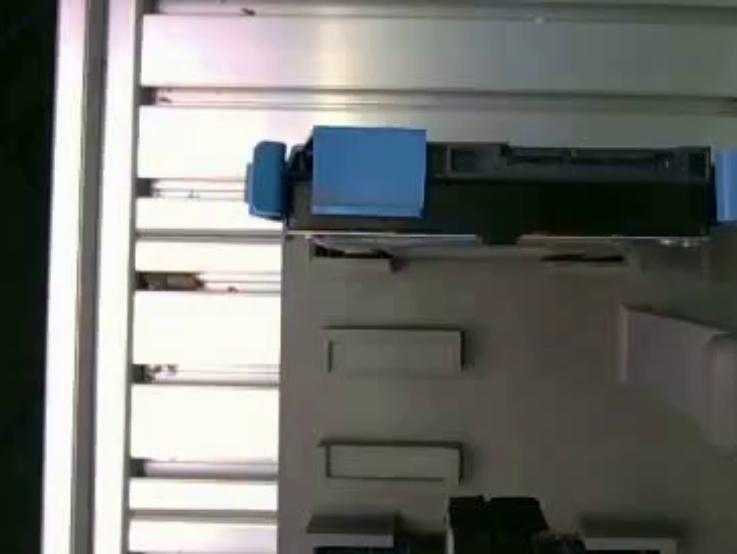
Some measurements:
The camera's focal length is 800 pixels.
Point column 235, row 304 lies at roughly 13.8 in from the camera.
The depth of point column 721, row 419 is 7.7 in.
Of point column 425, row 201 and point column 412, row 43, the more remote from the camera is point column 412, row 43.
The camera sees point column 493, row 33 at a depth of 13.3 in.
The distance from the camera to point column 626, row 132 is 13.1 in.
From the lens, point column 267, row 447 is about 13.8 in away.
